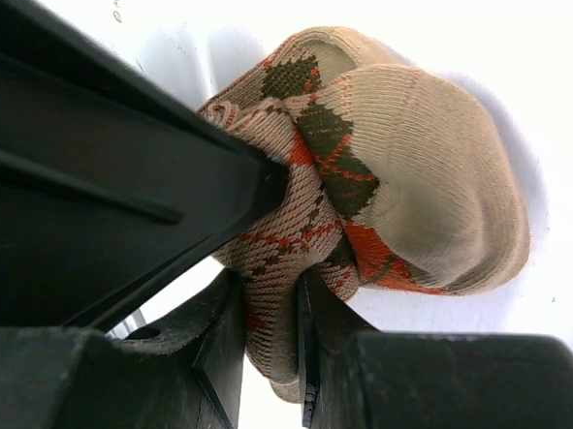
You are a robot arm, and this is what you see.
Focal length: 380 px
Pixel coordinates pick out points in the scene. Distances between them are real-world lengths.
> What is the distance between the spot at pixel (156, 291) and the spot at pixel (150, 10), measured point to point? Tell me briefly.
10.7 cm or so.
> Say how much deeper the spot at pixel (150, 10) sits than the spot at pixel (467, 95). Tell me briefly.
Roughly 4.8 cm.
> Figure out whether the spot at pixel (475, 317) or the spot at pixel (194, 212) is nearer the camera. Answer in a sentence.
The spot at pixel (194, 212) is closer to the camera.
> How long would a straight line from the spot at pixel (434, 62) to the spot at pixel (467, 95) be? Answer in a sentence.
That's roughly 1.6 cm.
